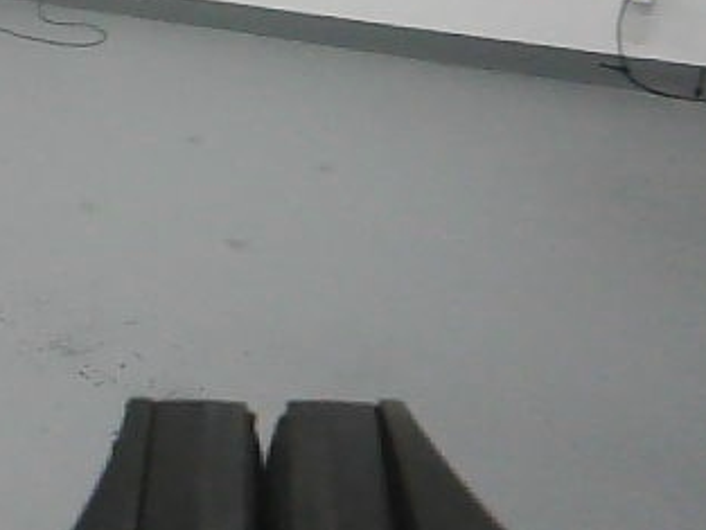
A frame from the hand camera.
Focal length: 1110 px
- Of the spot at <513, 32> and the spot at <159, 213>, is the latter farther from the camera? Write 1 for yes and 0 for no.
- 0
- Compared with the spot at <147, 172>, is the spot at <7, 389> closer to the camera? Write 1 for yes and 0 for no.
- 1
- At which pixel can you see a grey baseboard, and how far away, in m?
- <289, 21>, 3.43 meters
